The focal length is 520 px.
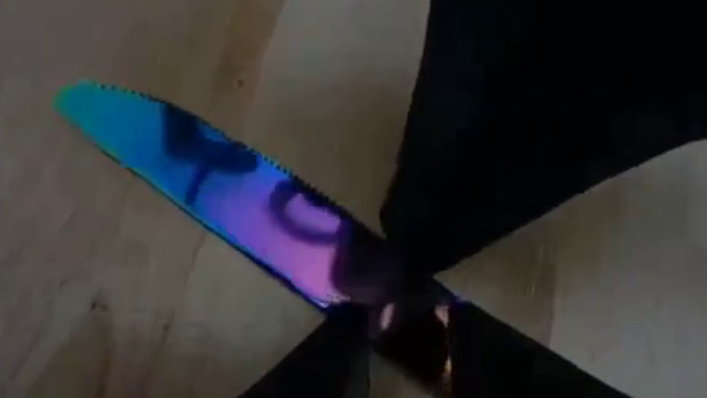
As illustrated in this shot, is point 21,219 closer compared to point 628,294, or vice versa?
point 21,219

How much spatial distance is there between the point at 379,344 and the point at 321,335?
20 millimetres

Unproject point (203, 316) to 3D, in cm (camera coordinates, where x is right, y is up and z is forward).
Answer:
(-2.7, -2.1, 9.2)

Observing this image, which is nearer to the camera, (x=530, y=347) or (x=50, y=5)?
(x=530, y=347)

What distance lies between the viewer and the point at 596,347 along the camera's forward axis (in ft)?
0.41

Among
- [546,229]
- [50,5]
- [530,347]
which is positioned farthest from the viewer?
[546,229]

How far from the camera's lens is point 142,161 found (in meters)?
0.10

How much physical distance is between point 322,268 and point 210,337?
0.02 m

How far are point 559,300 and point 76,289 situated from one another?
4.07 inches

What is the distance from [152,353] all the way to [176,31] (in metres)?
0.07

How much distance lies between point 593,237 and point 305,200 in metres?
0.08

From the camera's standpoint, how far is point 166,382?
0.287ft

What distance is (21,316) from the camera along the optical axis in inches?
3.26

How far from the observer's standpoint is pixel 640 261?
5.39 inches

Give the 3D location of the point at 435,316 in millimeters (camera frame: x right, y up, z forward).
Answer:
(17, -24, 106)

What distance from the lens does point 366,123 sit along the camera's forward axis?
12.0 centimetres

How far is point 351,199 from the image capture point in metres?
0.11

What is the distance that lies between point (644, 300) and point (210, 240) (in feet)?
0.36

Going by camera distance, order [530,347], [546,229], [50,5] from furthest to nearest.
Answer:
[546,229]
[50,5]
[530,347]

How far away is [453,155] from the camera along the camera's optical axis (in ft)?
0.30

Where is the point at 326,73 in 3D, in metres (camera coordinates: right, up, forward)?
(-0.006, 0.028, 0.121)

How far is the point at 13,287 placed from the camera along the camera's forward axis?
84 millimetres
